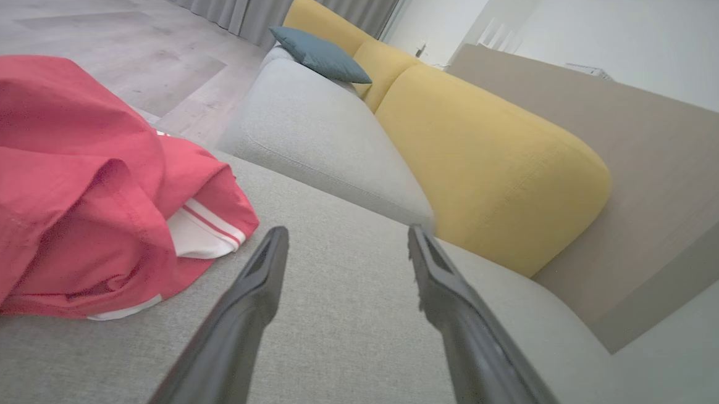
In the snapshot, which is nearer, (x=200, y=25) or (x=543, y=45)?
(x=543, y=45)

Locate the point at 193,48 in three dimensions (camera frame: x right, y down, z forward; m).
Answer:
(-1.149, -1.070, 2.034)

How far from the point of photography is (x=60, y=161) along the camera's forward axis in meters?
0.15

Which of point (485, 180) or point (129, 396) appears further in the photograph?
point (485, 180)

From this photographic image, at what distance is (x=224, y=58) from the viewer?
7.287 ft

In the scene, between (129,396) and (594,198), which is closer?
(129,396)

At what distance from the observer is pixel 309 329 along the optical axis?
0.25 meters

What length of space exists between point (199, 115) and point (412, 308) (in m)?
1.32

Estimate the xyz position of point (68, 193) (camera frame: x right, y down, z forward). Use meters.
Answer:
(-0.146, -0.004, 0.141)

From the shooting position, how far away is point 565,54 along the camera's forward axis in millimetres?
1466

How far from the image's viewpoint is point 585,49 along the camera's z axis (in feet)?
4.53

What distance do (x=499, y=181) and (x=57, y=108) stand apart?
773mm

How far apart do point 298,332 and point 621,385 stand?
0.59 m

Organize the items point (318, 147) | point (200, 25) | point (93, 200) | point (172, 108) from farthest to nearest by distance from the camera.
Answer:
point (200, 25), point (172, 108), point (318, 147), point (93, 200)

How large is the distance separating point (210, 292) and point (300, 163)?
43.1cm

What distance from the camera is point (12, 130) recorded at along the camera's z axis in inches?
5.63

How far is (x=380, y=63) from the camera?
74.92 inches

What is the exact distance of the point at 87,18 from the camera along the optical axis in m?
1.49

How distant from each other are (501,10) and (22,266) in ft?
7.17

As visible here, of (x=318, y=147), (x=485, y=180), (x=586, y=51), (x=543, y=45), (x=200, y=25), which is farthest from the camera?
(x=200, y=25)

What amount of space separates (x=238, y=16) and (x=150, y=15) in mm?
1181

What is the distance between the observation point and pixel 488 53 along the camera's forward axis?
1.56 metres

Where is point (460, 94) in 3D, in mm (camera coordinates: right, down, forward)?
(348, -373, 1060)
